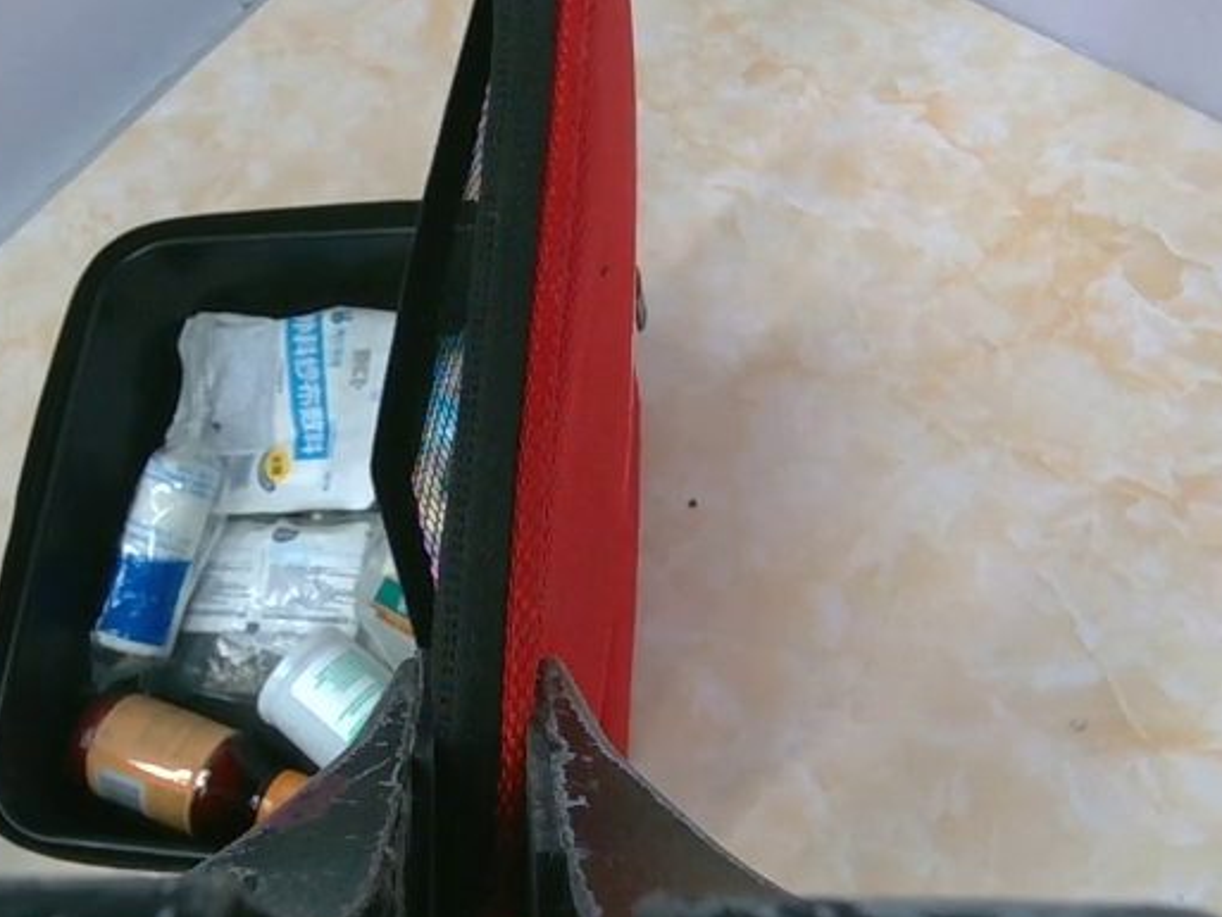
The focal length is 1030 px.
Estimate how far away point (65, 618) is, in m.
0.405
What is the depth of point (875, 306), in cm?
45.2
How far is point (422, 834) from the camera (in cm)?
8.4
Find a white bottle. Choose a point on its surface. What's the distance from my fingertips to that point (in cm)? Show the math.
Where the fingertips would meet: at (490, 678), depth ≈ 14.9 cm
White bottle: at (325, 689), depth ≈ 38.2 cm
Ahead = object depth − fingertip depth = 38.2 − 14.9 = 23.3 cm
Right of the fingertips ≈ -6.7 cm
Down from the fingertips ≈ 3.6 cm
Total distance = √(ahead² + right² + down²) = √(23.3² + (-6.7)² + 3.6²) = 24.5 cm
